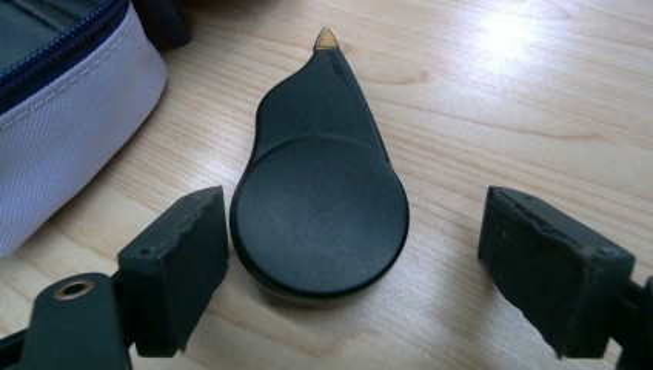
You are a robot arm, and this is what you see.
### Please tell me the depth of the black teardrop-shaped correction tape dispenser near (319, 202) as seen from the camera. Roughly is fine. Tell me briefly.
Approximately 9 cm.

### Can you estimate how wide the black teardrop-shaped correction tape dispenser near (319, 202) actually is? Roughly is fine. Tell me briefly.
Around 5 cm, I'd say.

